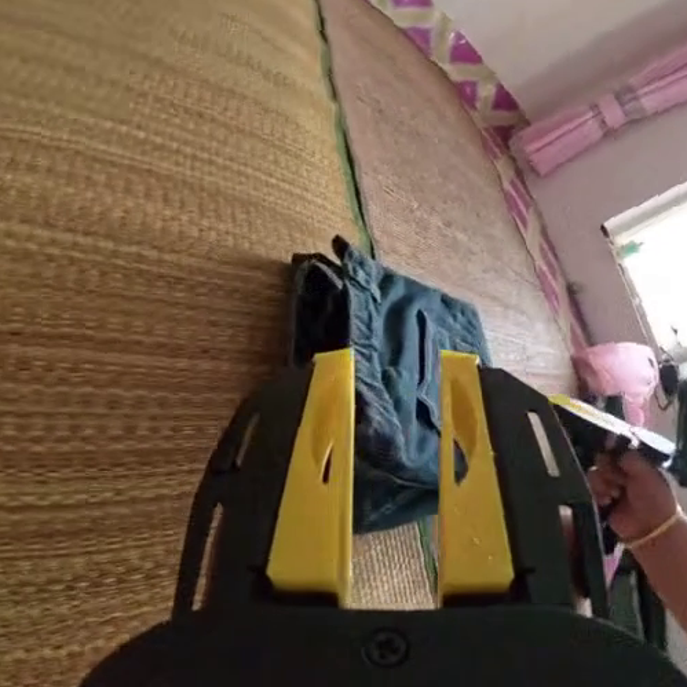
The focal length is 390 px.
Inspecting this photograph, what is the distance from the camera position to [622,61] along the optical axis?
1612 mm

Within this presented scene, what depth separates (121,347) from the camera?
27.2 centimetres

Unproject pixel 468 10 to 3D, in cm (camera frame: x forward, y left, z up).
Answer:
(144.6, -55.4, 166.6)

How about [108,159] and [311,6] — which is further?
[311,6]

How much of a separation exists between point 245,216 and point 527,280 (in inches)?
44.44

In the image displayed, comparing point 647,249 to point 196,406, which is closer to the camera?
point 196,406

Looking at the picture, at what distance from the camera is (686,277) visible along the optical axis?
1.603 m

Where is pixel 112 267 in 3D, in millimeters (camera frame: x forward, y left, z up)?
(286, 189, 61)

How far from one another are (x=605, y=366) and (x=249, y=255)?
1.406 metres

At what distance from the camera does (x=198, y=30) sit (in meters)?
0.469

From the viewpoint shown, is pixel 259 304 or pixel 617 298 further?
pixel 617 298

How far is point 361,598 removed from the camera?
32.5 centimetres

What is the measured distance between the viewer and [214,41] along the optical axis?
0.485 meters

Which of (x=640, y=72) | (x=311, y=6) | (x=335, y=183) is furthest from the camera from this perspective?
(x=640, y=72)

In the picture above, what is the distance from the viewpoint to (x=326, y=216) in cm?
51.6

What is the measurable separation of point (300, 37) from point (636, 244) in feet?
6.841

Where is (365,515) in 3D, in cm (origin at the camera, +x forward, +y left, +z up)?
(33.0, -1.7, -15.4)

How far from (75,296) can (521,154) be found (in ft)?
8.628

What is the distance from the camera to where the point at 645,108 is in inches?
60.49

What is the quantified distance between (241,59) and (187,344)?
1.620 ft

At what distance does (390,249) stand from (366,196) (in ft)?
0.339

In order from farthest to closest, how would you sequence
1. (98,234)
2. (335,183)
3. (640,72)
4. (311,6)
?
(640,72) → (311,6) → (335,183) → (98,234)

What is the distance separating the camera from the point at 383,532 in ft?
1.245
